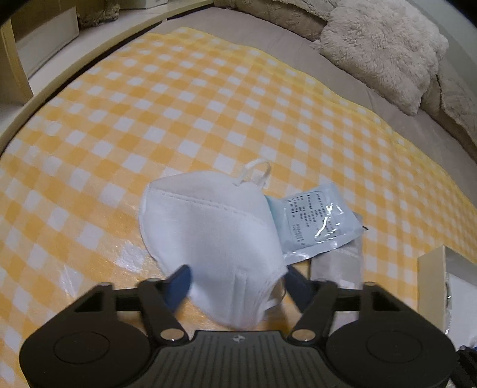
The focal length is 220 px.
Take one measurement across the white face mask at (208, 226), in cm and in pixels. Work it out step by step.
True size ≈ 10.7 cm
Edge pixels: (200, 171), (225, 325)
Size in pixels = √((225 - 200)² + (325 - 171)²) = 156 px
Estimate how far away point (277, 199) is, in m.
0.20
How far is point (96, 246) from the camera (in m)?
0.15
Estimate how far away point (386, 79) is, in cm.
40.3
